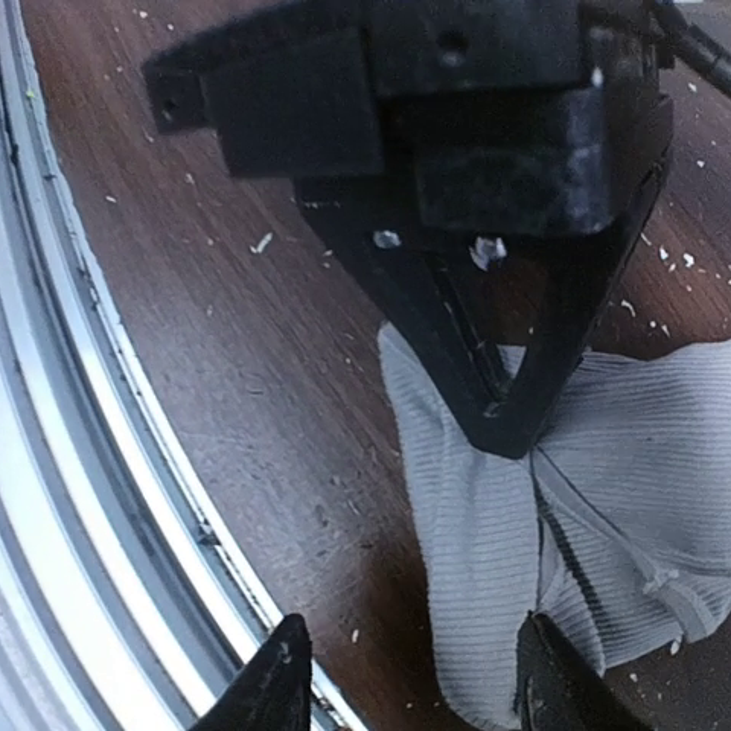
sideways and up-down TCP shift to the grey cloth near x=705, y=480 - Right: 7.3 centimetres, up: 1.5 centimetres
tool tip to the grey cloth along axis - 2.8 centimetres
